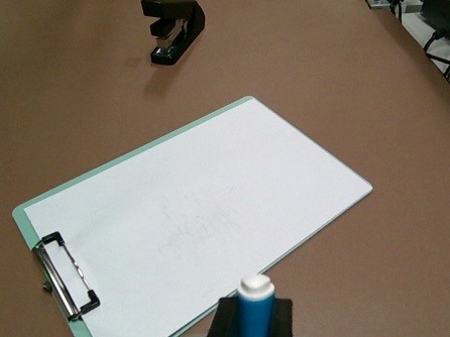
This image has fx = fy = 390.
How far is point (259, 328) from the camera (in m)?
0.147
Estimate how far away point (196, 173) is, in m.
0.433
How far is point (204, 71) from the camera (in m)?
0.576
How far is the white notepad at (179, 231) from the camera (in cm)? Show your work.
Real size ≈ 28.2 cm
Edges: (87, 279), (330, 154)
Apparent size = √((330 − 87)² + (279 − 154)²) = 273 px
Distance from the camera = focal length × real size ÷ apparent size = 390 × 28.2 ÷ 273 = 40.3 cm
